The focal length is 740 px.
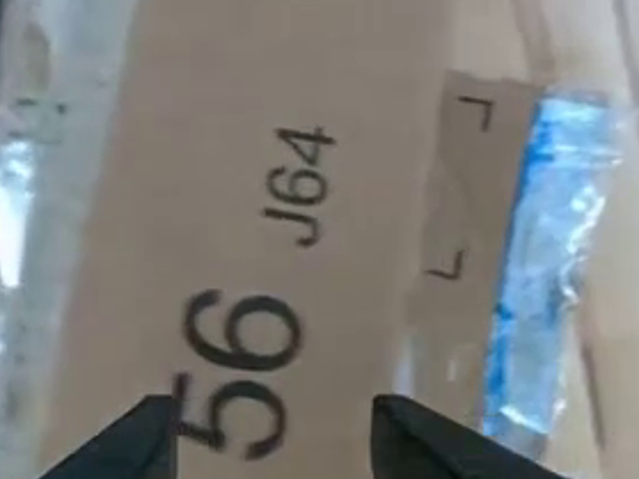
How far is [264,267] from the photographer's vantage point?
0.541ft

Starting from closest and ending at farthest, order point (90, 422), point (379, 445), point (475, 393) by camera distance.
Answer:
point (379, 445) → point (90, 422) → point (475, 393)

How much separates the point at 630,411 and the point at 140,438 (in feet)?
0.959

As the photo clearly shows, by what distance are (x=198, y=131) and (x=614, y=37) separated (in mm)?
252

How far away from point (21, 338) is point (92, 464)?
8.9cm

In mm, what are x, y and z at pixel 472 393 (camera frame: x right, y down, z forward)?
(63, 65, 319)

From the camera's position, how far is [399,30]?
17.7cm

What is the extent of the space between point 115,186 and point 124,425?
0.277ft

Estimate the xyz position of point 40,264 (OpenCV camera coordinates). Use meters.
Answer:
(-0.062, 0.005, 0.158)

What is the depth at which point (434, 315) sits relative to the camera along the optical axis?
1.056 feet

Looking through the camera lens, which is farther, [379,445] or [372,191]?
[372,191]

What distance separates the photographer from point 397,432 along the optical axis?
95 mm

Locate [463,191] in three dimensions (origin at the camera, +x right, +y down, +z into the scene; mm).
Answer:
(60, -20, 331)

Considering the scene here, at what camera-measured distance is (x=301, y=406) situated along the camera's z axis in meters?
0.162

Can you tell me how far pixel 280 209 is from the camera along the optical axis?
167mm

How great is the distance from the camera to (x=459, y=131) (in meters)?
0.336

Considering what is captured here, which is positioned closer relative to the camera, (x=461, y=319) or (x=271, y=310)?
(x=271, y=310)

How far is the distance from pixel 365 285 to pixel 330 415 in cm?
3.0

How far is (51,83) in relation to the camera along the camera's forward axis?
0.538ft

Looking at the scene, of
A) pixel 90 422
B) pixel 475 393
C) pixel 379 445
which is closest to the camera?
pixel 379 445

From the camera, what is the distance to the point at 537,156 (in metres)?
0.332

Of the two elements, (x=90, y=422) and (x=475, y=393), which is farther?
(x=475, y=393)

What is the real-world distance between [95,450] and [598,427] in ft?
0.951
